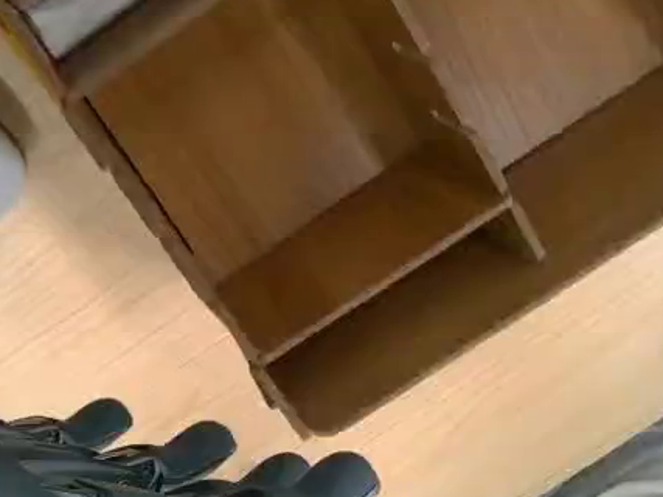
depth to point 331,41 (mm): 257
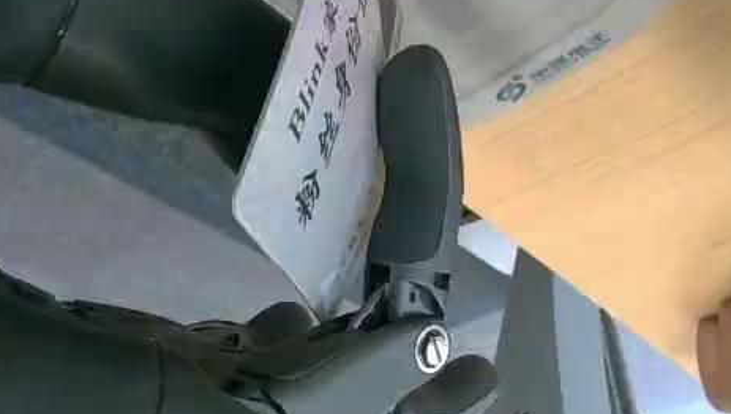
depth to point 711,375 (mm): 388
